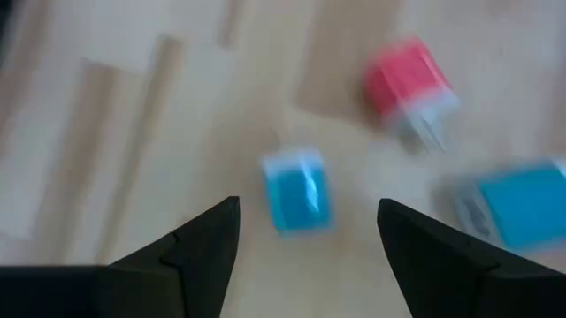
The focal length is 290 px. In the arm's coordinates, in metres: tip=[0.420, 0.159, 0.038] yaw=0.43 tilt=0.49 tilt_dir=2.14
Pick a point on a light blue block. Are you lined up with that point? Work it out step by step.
Light blue block: at (297, 192)
Going straight down, the gripper lands at: (310, 207)
Error right in the picture ≈ -0.006 m
Error up in the picture ≈ 0.007 m
Picture right, in the arm's axes = (cos(yaw), sin(yaw)) = (cos(0.43), sin(0.43)) = (0.909, 0.417)
Picture up, in the arm's axes = (-sin(yaw), cos(yaw)) = (-0.417, 0.909)
Move = error right × picture right + error up × picture up = -0.006 × (0.909, 0.417) + 0.007 × (-0.417, 0.909) = (-0.008, 0.004) m
Target = tip + move = (0.420, 0.159) + (-0.008, 0.004) = (0.412, 0.163) m
Distance to move = √((-0.008)² + 0.004²) = 0.009 m
Lined up (within 0.02 m)? 0.009 < 0.02, so yes
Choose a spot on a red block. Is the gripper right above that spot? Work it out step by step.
Red block: at (407, 81)
Going straight down, the gripper lands at: (310, 207)
Error right in the picture ≈ 0.045 m
Error up in the picture ≈ 0.057 m
Picture right, in the arm's axes = (cos(yaw), sin(yaw)) = (cos(0.43), sin(0.43)) = (0.909, 0.417)
Picture up, in the arm's axes = (-sin(yaw), cos(yaw)) = (-0.417, 0.909)
Move = error right × picture right + error up × picture up = 0.045 × (0.909, 0.417) + 0.057 × (-0.417, 0.909) = (0.017, 0.071) m
Target = tip + move = (0.420, 0.159) + (0.017, 0.071) = (0.437, 0.230) m
Distance to move = √(0.017² + 0.071²) = 0.073 m
Lined up (within 0.02 m)? 0.073 ≥ 0.02, so no
